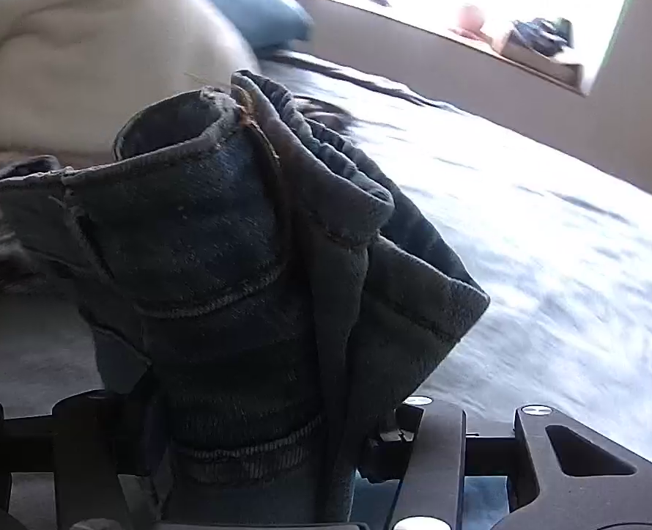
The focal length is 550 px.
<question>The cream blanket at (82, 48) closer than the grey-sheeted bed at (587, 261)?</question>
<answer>Yes</answer>
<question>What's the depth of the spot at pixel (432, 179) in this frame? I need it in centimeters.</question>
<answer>79.7</answer>
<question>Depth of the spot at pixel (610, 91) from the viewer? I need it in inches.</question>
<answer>66.6</answer>
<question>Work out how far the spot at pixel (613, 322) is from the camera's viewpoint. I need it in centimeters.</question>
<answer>60.3</answer>
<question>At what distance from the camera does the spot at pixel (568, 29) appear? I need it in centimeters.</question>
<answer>194.2</answer>
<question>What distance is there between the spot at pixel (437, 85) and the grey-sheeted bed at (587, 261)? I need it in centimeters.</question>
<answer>126.1</answer>
